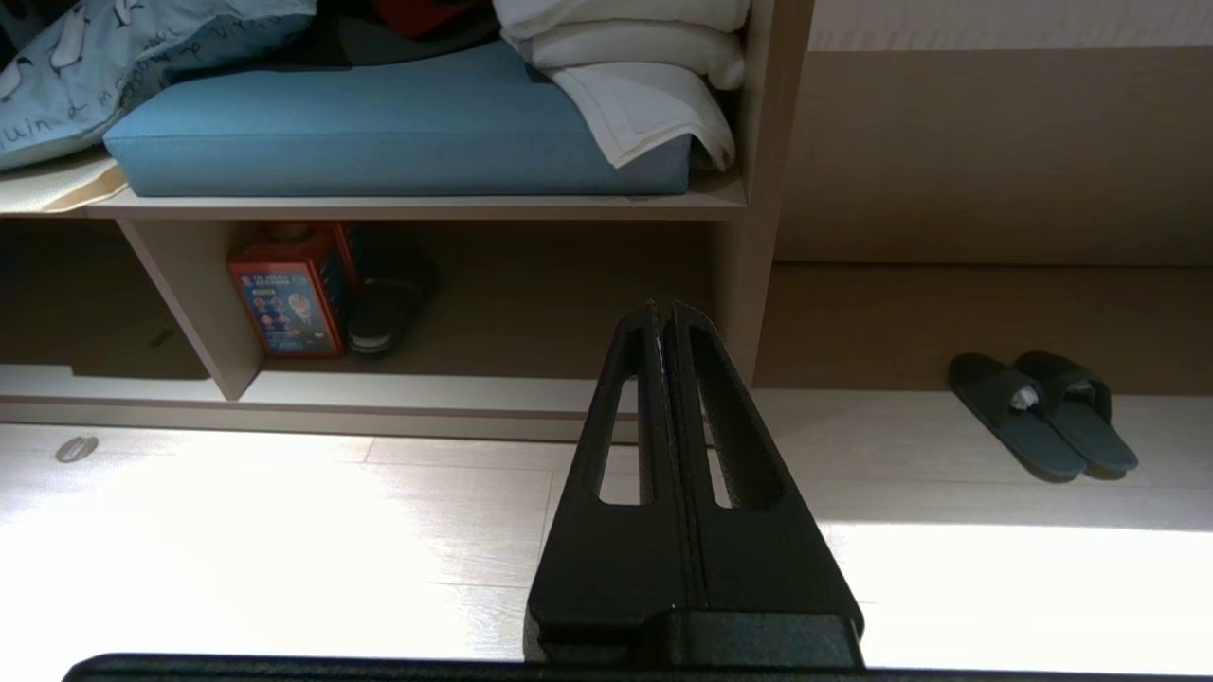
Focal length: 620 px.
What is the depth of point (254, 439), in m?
1.05
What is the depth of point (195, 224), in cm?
90.9
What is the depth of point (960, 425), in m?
1.01
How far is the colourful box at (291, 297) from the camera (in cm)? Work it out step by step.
Real span ~ 19.9 cm
Edges: (281, 243), (302, 356)
Span in pixels = sqrt((302 - 281)**2 + (356 - 243)**2) = 115 px
Distance = focal length * real span / span in pixels = 620 * 19.9 / 115 = 107.3 cm
